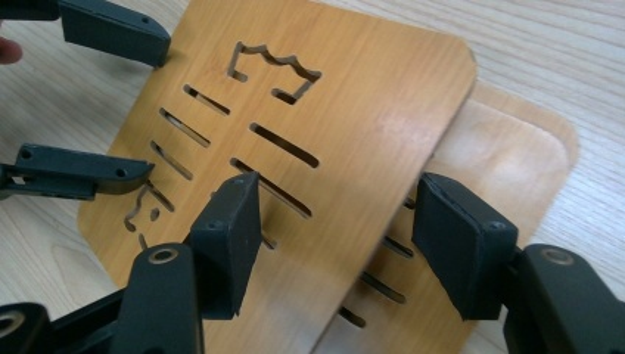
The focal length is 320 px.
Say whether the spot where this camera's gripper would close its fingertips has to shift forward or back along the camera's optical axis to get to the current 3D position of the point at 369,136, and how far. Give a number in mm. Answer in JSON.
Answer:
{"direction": "back", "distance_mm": 20}

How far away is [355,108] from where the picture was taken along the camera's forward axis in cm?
9.6

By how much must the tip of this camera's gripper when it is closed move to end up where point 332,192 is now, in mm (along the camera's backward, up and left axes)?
(19, 2, 3)

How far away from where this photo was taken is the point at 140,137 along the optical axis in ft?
0.493

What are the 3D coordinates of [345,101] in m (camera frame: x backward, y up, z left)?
(-0.098, 0.023, -0.010)

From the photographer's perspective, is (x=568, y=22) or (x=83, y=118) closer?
(x=568, y=22)

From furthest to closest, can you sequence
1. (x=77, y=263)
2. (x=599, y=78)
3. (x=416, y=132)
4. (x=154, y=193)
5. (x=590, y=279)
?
(x=77, y=263), (x=154, y=193), (x=599, y=78), (x=416, y=132), (x=590, y=279)

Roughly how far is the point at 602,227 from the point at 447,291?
0.067 metres

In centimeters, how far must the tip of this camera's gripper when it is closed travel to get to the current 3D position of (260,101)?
4.4

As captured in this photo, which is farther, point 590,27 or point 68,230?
point 68,230

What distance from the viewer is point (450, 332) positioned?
0.099 meters

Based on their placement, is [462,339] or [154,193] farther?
[154,193]

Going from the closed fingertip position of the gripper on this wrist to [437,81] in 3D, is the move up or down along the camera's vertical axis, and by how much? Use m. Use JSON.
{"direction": "up", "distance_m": 0.032}

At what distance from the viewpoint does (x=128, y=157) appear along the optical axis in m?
0.152

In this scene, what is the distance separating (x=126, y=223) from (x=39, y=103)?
0.366ft

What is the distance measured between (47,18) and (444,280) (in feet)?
0.565

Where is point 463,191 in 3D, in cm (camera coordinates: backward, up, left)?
(-8.1, -0.4, -3.8)

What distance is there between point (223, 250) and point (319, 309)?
0.038 meters

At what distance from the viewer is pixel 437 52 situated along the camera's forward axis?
0.088 m

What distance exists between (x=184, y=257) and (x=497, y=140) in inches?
4.00

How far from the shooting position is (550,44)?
113mm

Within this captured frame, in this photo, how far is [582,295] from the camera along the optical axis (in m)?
0.053

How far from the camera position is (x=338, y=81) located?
0.100m

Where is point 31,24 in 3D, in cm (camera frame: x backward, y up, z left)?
(-19.8, 9.5, 17.4)

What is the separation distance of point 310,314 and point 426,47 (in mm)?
82

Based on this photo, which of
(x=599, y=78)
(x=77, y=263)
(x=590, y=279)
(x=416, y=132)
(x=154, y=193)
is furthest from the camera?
(x=77, y=263)

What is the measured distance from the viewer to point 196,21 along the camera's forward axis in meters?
0.149
